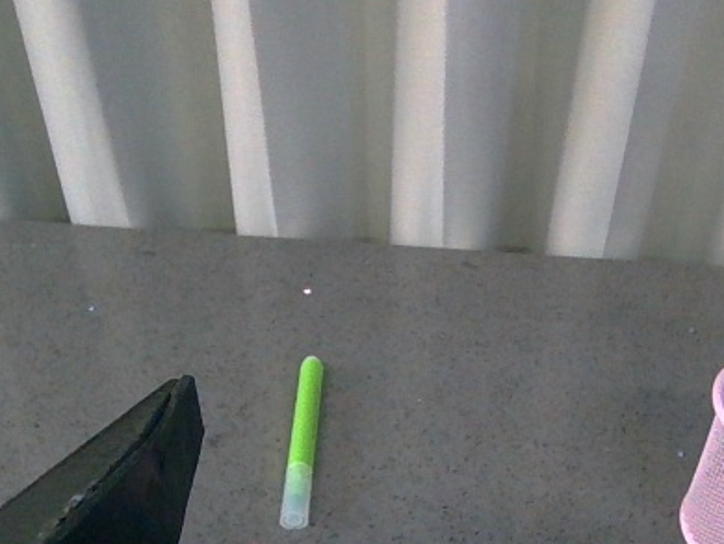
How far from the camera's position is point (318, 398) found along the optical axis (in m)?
0.498

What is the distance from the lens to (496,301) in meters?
0.605

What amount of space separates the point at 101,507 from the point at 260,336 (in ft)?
1.619

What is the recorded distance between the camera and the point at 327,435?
478 millimetres

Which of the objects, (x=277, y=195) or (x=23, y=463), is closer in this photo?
(x=23, y=463)

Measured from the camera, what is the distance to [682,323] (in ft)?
1.900

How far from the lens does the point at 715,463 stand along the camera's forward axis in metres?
0.366

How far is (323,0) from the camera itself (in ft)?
1.930

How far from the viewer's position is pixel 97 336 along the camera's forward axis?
0.570m

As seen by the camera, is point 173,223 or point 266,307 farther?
point 173,223

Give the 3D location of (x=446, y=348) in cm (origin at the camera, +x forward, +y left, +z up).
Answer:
(55.4, -6.4, -5.7)

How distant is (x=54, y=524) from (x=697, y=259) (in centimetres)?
71.7

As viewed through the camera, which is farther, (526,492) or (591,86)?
(591,86)

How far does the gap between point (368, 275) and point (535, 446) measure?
22.7cm

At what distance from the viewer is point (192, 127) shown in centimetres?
68.8

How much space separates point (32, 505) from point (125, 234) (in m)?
0.653

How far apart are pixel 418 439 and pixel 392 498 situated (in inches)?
2.00

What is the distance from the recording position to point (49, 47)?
1.977 feet

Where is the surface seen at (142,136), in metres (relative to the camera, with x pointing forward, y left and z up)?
(0.674, 0.194, 0.121)

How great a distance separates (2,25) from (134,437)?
66.4cm

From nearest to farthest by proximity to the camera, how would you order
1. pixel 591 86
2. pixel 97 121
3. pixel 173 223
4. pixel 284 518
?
pixel 284 518 < pixel 591 86 < pixel 97 121 < pixel 173 223

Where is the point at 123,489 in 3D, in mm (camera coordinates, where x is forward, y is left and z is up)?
(81, 25, -23)

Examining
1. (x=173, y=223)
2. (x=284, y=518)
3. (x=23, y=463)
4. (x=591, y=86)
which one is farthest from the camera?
(x=173, y=223)
